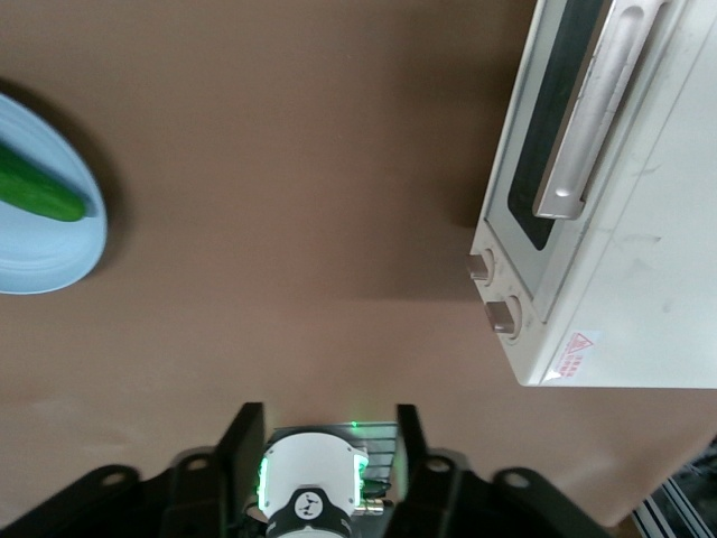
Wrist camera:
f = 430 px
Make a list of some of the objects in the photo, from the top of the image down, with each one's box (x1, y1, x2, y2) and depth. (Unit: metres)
1. white toaster oven: [468, 0, 717, 388]; 0.268 m
2. light blue plate: [0, 94, 106, 294]; 0.461 m
3. green cucumber: [0, 143, 86, 222]; 0.386 m

